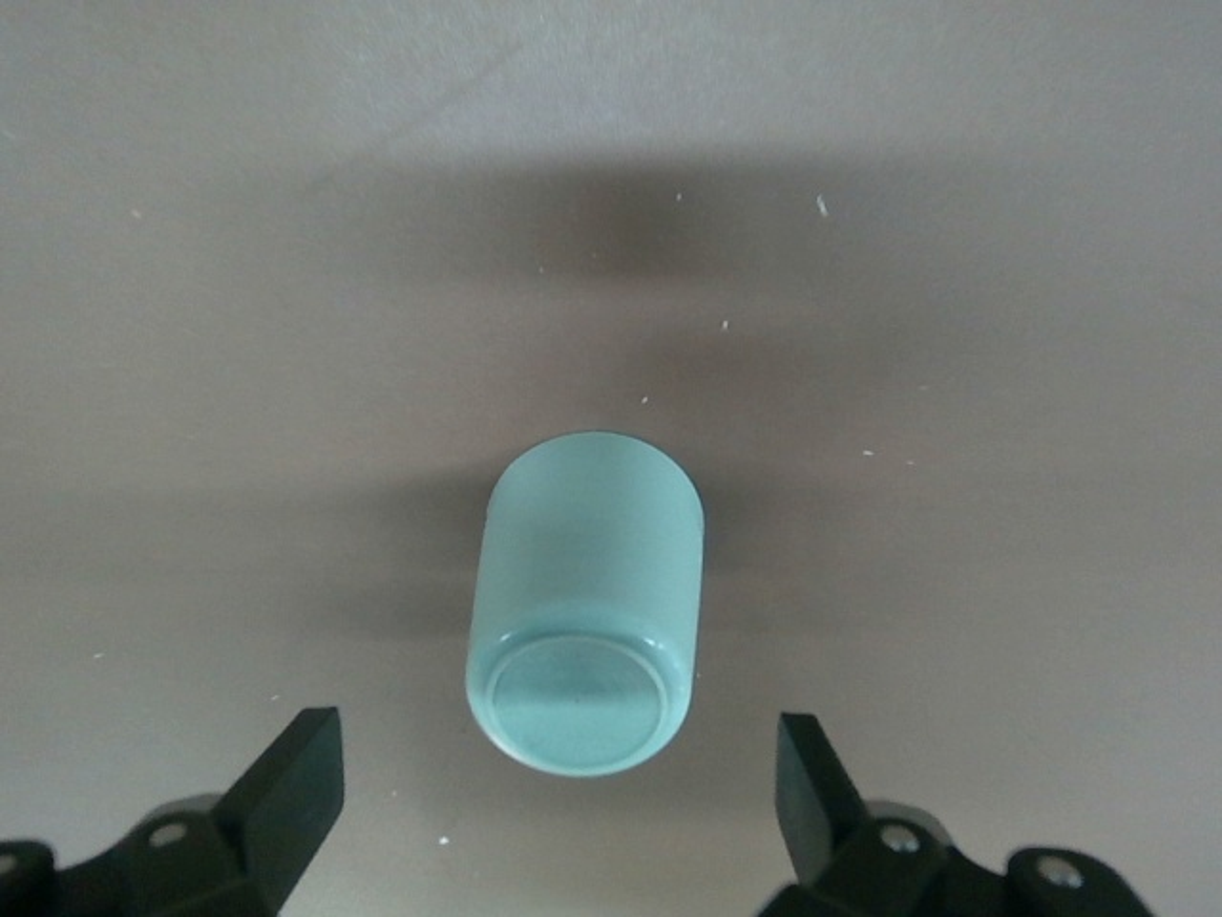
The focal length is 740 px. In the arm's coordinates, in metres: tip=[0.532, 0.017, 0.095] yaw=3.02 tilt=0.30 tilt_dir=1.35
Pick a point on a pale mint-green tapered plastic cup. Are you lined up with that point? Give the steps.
Pale mint-green tapered plastic cup: at (587, 587)
Where the gripper would land: (571, 687)
Gap right in the picture ~ 0.004 m
Gap up in the picture ~ 0.021 m
Picture right, in the arm's axes = (cos(yaw), sin(yaw)) = (cos(3.02), sin(3.02)) = (-0.993, 0.121)
Picture up, in the arm's axes = (-sin(yaw), cos(yaw)) = (-0.121, -0.993)
Move = gap right * picture right + gap up * picture up = 0.004 * (-0.993, 0.121) + 0.021 * (-0.121, -0.993) = (-0.007, -0.020) m
Goal = tip + move = (0.532, 0.017) + (-0.007, -0.020) = (0.525, -0.003) m
Distance to move = sqrt((-0.007)**2 + (-0.020)**2) = 0.021 m
Lined up (within 0.02 m)? 0.021 >= 0.02, so no
